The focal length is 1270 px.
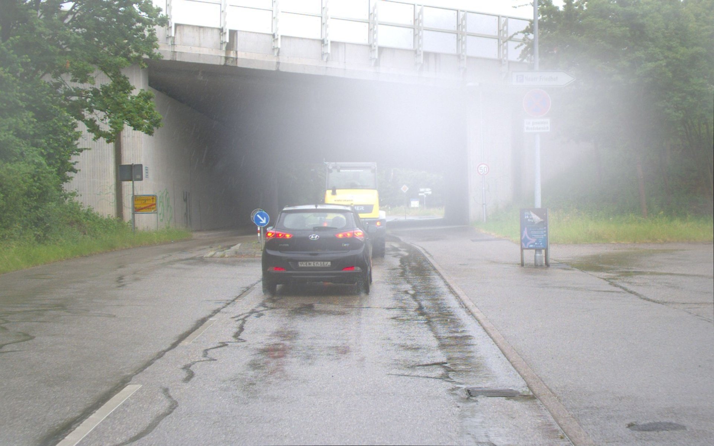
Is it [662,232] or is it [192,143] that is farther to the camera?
[192,143]

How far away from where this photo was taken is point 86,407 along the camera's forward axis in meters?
9.25

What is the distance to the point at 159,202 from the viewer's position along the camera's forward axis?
4995 cm

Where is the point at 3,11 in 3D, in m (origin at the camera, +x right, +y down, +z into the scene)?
(-11.12, -6.51, 40.30)

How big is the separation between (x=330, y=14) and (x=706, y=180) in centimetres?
1911

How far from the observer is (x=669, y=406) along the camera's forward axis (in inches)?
372

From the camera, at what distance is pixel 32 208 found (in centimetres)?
3332

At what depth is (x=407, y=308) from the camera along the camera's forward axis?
17.8 metres

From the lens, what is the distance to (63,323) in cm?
1583

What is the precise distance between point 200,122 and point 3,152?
3153 cm

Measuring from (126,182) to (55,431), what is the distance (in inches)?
1799

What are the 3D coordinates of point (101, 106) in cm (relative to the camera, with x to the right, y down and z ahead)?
(-858, -376, 4314)

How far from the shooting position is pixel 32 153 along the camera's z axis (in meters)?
34.0

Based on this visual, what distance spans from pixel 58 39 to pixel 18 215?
13.6m

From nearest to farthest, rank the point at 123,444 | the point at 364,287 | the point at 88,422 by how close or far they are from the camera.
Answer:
the point at 123,444
the point at 88,422
the point at 364,287

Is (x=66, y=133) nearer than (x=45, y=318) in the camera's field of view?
No

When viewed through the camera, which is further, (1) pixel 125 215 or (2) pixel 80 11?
(1) pixel 125 215

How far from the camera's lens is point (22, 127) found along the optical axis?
34.3 meters

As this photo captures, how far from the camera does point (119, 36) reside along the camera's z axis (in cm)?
4098

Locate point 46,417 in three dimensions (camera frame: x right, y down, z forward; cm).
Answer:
(-210, 135, 868)

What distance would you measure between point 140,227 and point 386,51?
15.0 m

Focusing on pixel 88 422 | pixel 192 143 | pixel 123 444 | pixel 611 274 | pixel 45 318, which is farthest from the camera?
pixel 192 143

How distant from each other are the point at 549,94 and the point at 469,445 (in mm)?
20284
